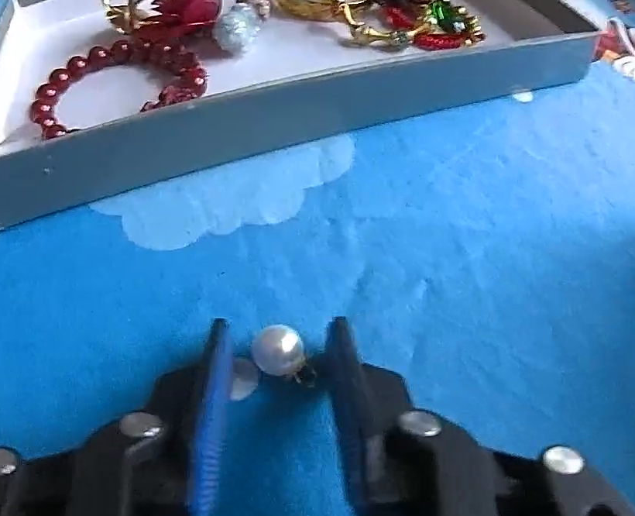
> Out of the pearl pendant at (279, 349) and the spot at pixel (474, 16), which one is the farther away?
spot at pixel (474, 16)
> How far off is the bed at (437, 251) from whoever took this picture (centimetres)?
15.4
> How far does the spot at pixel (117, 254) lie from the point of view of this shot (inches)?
5.8
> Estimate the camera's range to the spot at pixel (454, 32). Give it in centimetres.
22.4
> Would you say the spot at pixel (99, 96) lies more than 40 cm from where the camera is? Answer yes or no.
no
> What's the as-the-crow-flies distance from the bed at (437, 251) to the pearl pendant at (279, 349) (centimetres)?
6.4
